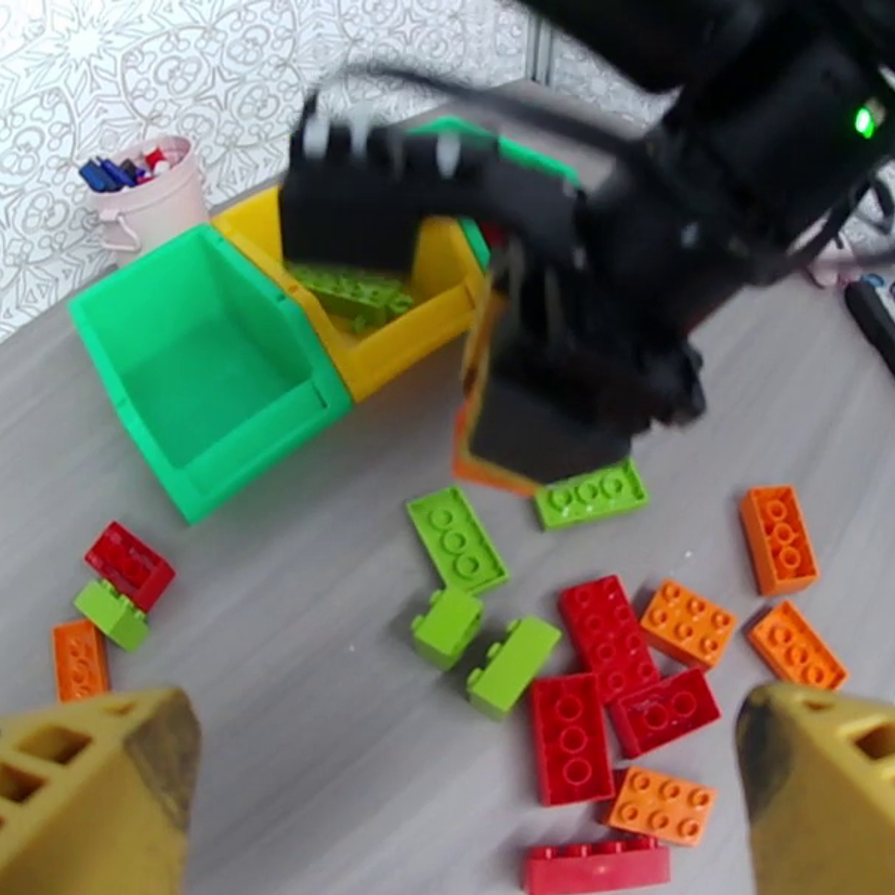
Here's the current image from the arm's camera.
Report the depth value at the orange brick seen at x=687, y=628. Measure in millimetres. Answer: It's about 292 millimetres away.
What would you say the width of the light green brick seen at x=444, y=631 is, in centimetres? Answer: Around 2.6 centimetres across.
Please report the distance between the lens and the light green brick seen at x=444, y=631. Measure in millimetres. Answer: Close to 284 millimetres.
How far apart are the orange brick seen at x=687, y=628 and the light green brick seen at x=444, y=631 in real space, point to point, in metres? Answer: Roughly 0.126 metres in a straight line.
